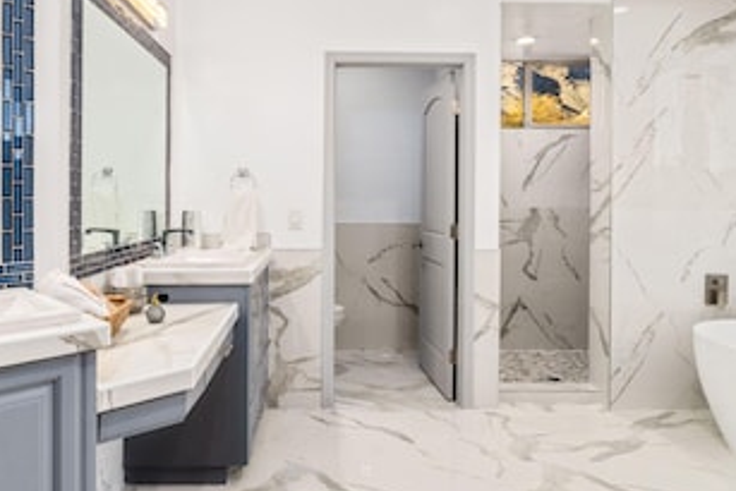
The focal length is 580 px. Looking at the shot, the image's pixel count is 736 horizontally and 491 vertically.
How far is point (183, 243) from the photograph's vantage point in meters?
3.23

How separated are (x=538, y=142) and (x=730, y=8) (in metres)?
1.54

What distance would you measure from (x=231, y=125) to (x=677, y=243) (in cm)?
265

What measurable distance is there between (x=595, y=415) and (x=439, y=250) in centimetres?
130

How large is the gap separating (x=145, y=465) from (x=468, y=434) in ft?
5.10

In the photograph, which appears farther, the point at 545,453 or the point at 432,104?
the point at 432,104

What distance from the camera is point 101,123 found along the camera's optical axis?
7.31 ft

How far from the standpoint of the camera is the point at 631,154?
3.35m

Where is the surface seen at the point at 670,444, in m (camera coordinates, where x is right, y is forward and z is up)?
(1.51, 3.01, -0.98)

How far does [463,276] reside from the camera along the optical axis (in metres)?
3.42

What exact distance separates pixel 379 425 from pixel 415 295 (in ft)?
5.18

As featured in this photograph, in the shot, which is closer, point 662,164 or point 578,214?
point 662,164

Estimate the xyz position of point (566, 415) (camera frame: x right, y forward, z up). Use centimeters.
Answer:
(110, 333, -93)

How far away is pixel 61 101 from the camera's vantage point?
180 cm

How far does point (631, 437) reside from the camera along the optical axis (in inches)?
122

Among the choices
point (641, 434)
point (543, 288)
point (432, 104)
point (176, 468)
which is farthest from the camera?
point (543, 288)

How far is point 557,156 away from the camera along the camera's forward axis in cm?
450

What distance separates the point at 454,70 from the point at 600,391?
2.07 m

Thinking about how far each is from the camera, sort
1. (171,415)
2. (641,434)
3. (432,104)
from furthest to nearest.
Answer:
(432,104), (641,434), (171,415)

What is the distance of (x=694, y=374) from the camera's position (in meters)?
3.43

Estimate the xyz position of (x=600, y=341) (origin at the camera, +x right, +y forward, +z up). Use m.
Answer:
(1.37, 3.49, -0.55)

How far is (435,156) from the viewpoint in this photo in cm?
381

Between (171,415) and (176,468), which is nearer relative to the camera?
(171,415)
